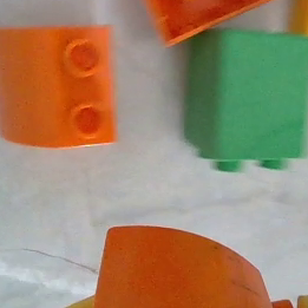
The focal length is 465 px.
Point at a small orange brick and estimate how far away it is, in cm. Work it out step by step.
Position in the image: (54, 85)
Endpoints: (50, 27), (57, 148)
Span in the image = sqrt((57 - 50)^2 + (148 - 27)^2) = 121 px
True span: about 3.1 cm
Depth = focal length * true span / span in the image = 465 * 3.1 / 121 = 11.9 cm
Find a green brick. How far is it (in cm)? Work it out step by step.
Position in the image: (251, 93)
Endpoints: (243, 162), (253, 31)
Span in the image = sqrt((253 - 243)^2 + (162 - 31)^2) = 131 px
True span: about 3.8 cm
Depth = focal length * true span / span in the image = 465 * 3.8 / 131 = 13.5 cm
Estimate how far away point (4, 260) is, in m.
0.15
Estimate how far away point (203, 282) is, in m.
0.07
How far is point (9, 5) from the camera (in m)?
0.14
